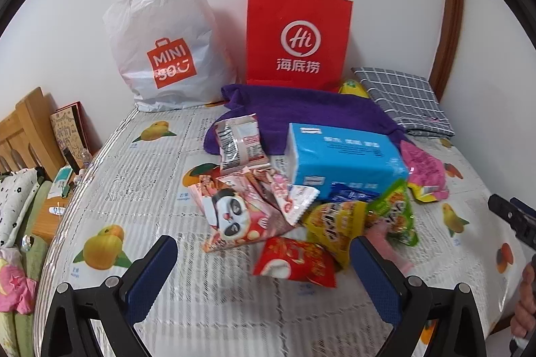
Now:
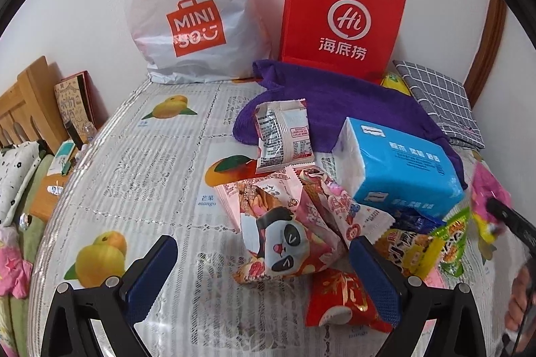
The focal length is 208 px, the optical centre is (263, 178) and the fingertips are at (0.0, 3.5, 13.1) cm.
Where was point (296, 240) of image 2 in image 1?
[239, 210]
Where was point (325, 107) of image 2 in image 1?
[283, 119]
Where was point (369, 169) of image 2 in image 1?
[301, 158]
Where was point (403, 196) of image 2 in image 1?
[340, 178]
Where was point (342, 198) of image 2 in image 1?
[283, 184]
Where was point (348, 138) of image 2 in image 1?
[290, 139]
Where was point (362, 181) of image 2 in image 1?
[296, 168]
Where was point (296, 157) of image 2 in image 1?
[251, 159]
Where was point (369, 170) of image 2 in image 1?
[302, 159]
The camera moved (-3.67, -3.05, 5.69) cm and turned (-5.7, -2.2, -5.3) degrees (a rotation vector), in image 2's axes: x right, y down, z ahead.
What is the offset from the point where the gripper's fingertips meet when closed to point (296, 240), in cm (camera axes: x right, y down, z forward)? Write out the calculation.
Same point in image 1: (239, 210)
Lens distortion: small
Without the rotation = (239, 210) rotated by (5.7, 2.2, 5.3) degrees = (245, 187)
Disparity in y = 187 - 240 = -53 px
Pixels from centre = 187 - 178 = 9 px
Depth = (focal length * move down - pixels from centre * move ahead) / disparity = (208 * (-3.05) - 9 * 5.69) / (-53) = (-634.4 - 51.21) / (-53) = -685.61 / (-53) = 12.9 cm
Right of the camera ~ 2.1 cm
Down from the camera ~ 4.0 cm
Offset = (right, down, depth) - fingertips = (2.1, 4.0, 12.9) - (0.0, 3.5, 13.1) = (2.1, 0.5, -0.2) cm
If I closed now, would that point be between the fingertips? maybe
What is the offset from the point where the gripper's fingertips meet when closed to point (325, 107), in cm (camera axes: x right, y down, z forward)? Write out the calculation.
Same point in image 1: (283, 119)
Lens distortion: too large to triangulate
Depth by eye ~ 31.6 cm
Right of the camera ~ 10.1 cm
Down from the camera ~ -11.7 cm
Offset = (right, down, depth) - fingertips = (10.1, -11.7, 31.6) - (0.0, 3.5, 13.1) = (10.1, -15.2, 18.5) cm
If I closed now, would that point be between the fingertips? no
